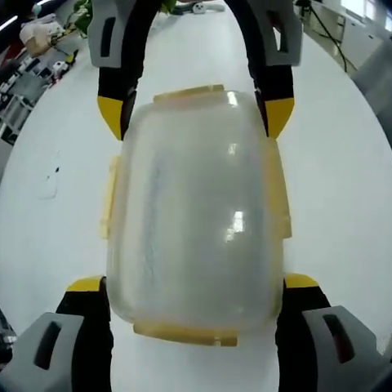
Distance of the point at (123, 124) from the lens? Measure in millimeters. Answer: 115
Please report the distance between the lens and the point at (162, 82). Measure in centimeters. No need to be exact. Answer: 25
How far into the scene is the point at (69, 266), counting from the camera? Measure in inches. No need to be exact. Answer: 7
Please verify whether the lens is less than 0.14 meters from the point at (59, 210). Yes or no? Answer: No
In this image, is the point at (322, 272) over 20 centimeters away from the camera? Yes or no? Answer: No
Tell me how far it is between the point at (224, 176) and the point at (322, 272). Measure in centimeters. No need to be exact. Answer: 14
